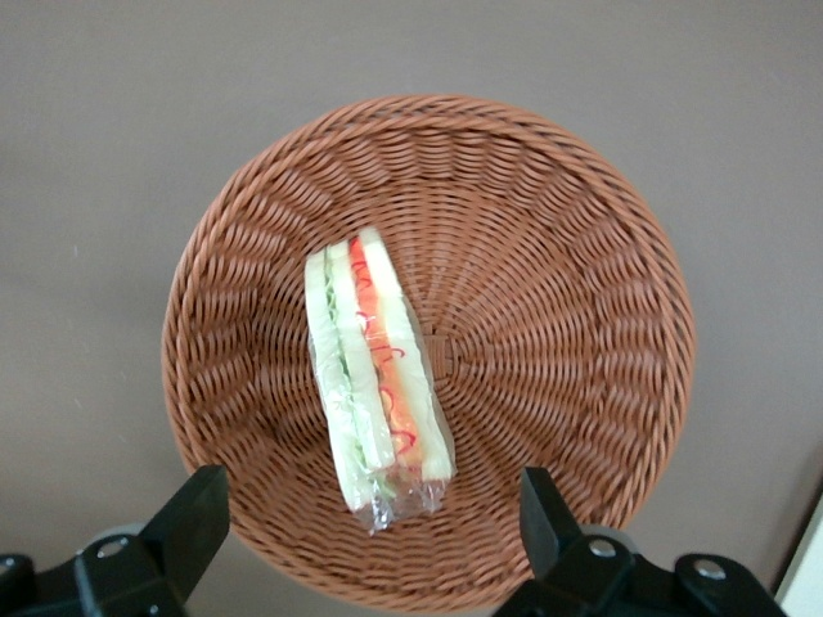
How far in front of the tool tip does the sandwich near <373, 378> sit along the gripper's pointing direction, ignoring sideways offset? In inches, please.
3.1in
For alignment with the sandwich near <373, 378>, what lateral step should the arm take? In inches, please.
0.3in to the left
